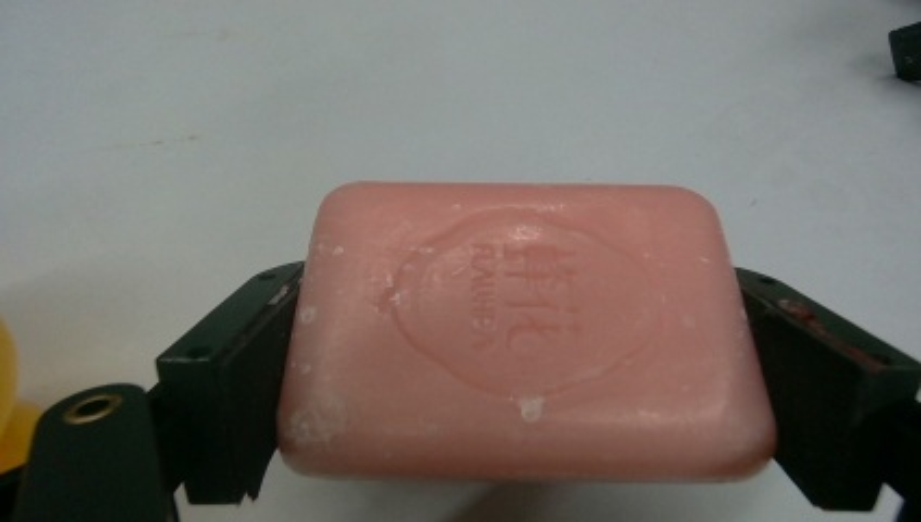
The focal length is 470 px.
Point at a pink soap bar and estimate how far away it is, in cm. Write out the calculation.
Location: (522, 346)
Edges: (295, 329), (749, 334)
Apparent size = sqrt((749 - 295)^2 + (334 - 329)^2) = 454 px
Actual size: about 6.6 cm
Depth = focal length * actual size / apparent size = 470 * 6.6 / 454 = 6.8 cm
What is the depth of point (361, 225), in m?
0.074
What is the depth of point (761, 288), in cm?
7.7
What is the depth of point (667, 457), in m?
0.061
